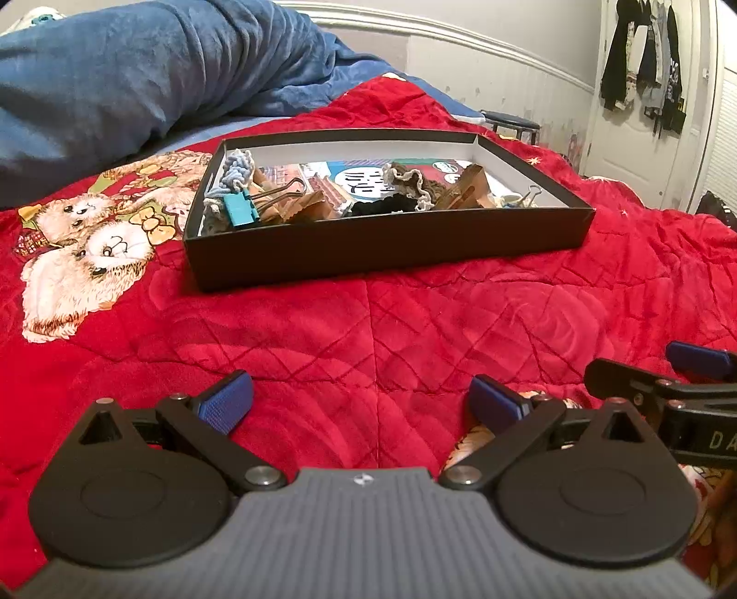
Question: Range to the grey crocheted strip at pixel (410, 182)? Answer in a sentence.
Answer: Looking through the camera, the grey crocheted strip at pixel (410, 182) is about 26.3 cm away.

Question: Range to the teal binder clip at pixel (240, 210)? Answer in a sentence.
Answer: Looking through the camera, the teal binder clip at pixel (240, 210) is about 18.9 cm away.

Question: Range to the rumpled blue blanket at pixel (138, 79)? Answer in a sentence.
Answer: Looking through the camera, the rumpled blue blanket at pixel (138, 79) is about 35.2 cm away.

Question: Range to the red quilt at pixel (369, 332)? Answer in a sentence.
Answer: Looking through the camera, the red quilt at pixel (369, 332) is about 18.5 cm away.

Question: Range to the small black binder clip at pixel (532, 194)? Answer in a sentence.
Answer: Looking through the camera, the small black binder clip at pixel (532, 194) is about 32.9 cm away.

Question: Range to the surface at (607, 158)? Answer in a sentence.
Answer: Looking through the camera, the surface at (607, 158) is about 226.4 cm away.

